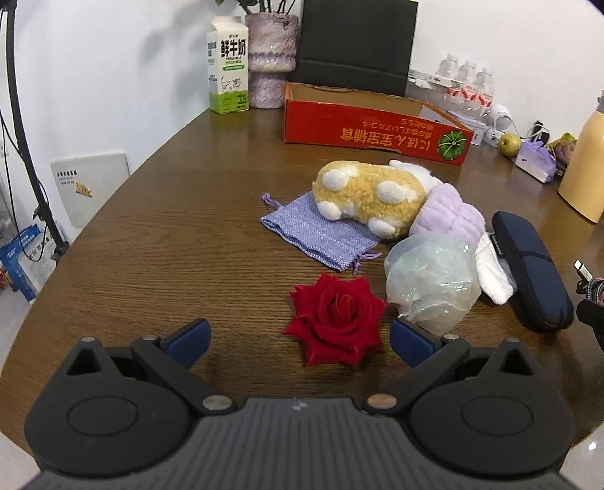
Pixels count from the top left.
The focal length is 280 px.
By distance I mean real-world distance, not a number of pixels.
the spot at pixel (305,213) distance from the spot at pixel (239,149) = 20 centimeters
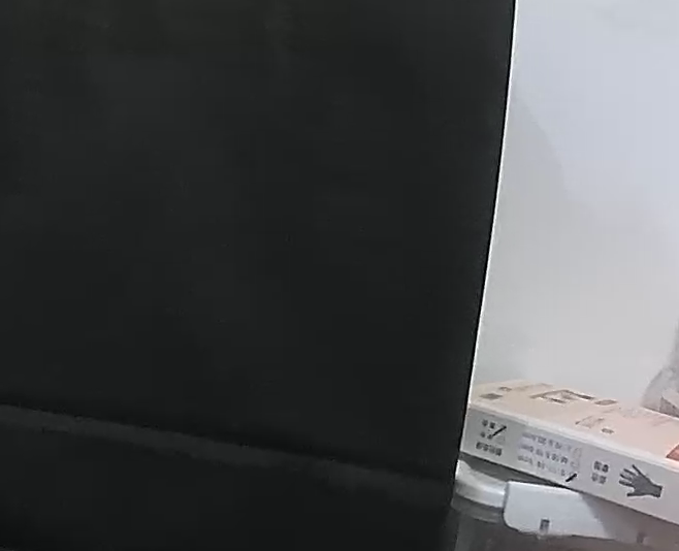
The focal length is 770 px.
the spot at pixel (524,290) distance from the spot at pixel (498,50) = 17 centimeters
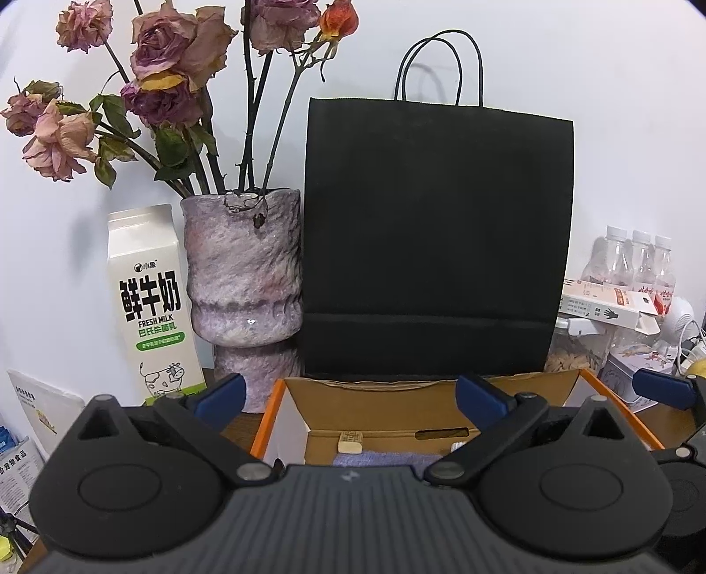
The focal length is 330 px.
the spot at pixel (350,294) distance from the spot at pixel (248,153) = 16 centimeters
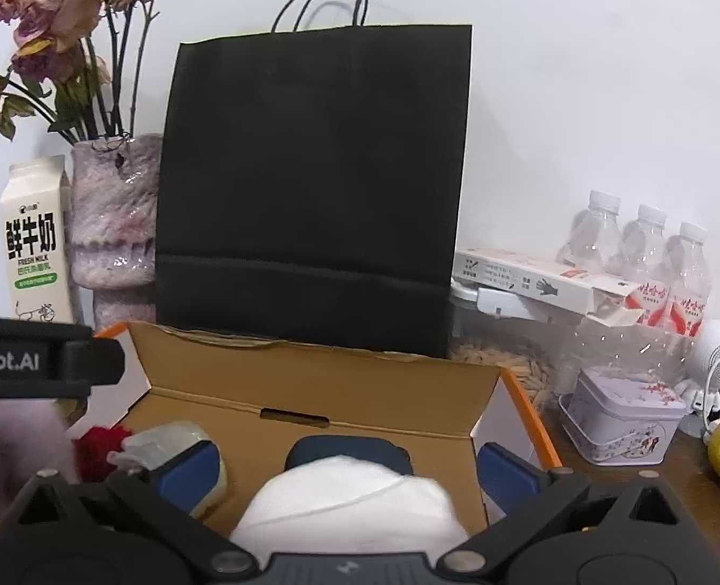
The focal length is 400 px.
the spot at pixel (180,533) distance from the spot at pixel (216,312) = 29 centimeters
